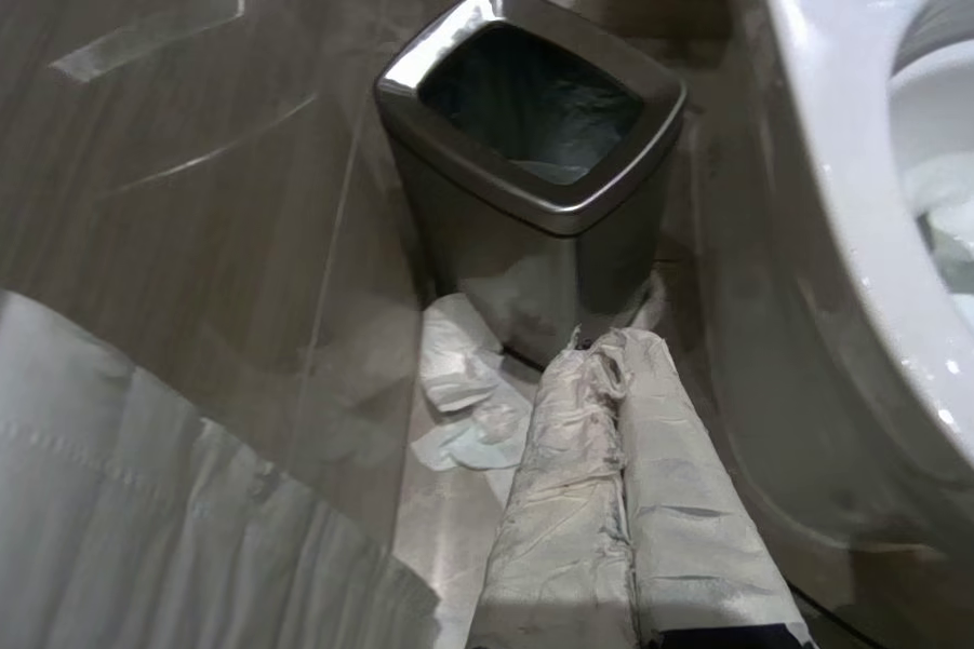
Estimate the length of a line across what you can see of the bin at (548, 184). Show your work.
Physical size ≈ 28.6 cm
Edges: (378, 78), (654, 250)
Apparent size = √((654 - 378)² + (250 - 78)²) = 325 px
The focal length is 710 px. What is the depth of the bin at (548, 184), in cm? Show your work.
Depth = focal length × physical size / apparent size = 710 × 28.6 / 325 = 62.5 cm
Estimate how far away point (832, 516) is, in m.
0.658
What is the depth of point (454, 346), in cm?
75.2
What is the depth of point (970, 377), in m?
0.316
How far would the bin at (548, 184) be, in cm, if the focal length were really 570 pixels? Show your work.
Depth = focal length × physical size / apparent size = 570 × 28.6 / 325 = 50.2 cm
